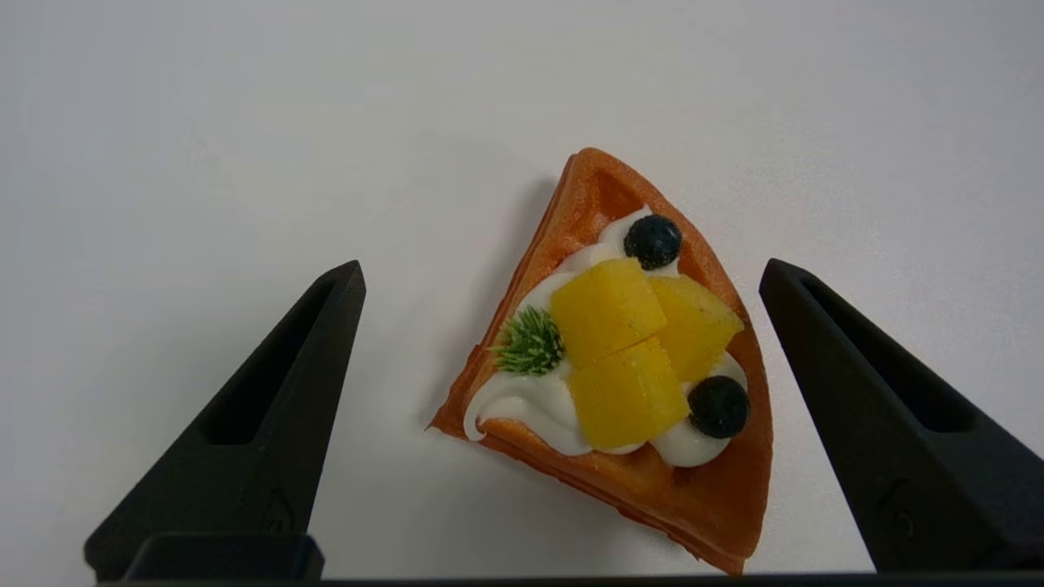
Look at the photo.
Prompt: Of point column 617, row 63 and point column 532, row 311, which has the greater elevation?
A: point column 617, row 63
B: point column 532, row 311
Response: B

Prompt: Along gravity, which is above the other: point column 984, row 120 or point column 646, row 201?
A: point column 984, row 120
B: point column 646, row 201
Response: B

